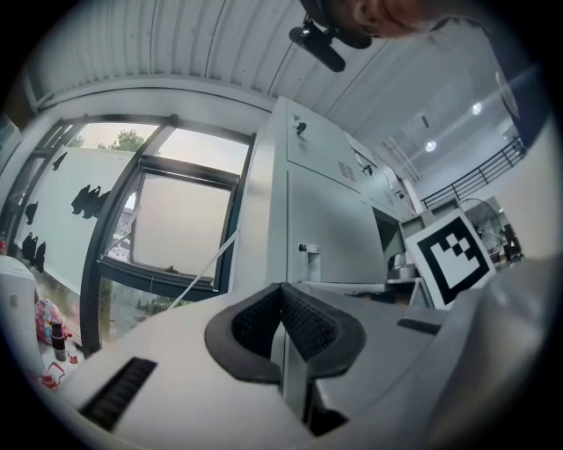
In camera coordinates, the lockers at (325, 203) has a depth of 0.262 m.
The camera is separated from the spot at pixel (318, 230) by 0.225 m.
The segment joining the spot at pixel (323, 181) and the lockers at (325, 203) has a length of 0.061 m.
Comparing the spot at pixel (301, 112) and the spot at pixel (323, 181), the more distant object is the spot at pixel (301, 112).
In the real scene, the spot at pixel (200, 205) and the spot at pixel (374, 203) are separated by 1.091 m, point to point.
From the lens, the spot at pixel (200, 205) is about 0.942 m away.
